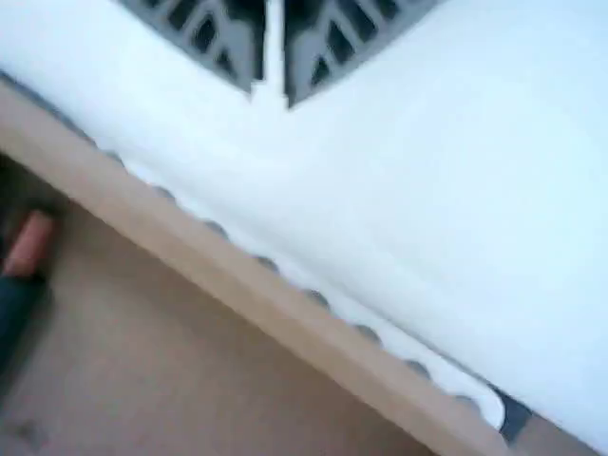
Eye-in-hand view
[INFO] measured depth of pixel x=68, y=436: 22.1 centimeters
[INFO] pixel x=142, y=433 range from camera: 22.4 centimeters
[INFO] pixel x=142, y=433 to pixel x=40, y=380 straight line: 6.0 centimeters
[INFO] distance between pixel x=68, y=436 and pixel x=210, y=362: 7.9 centimeters
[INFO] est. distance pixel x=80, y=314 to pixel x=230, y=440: 10.4 centimeters
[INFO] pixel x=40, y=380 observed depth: 22.4 centimeters
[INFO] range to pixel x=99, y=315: 23.1 centimeters
